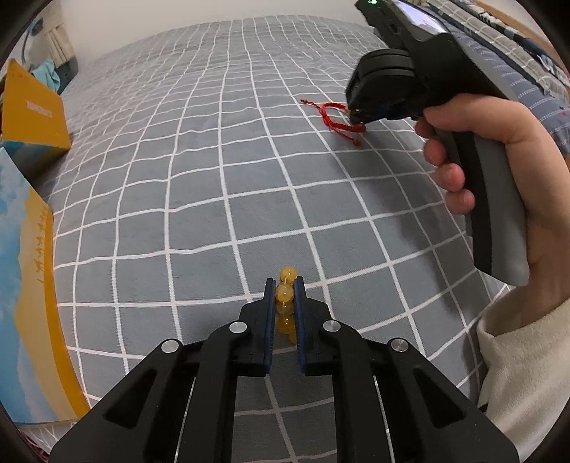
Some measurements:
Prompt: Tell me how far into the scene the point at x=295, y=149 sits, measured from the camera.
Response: 192 millimeters

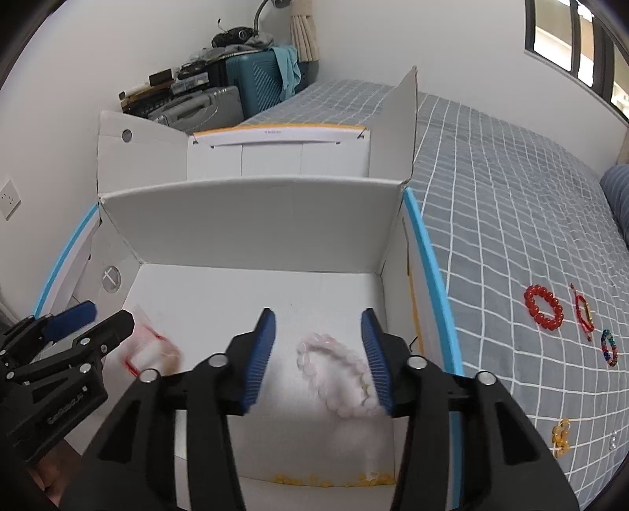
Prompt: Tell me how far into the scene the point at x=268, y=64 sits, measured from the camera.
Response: 719 millimeters

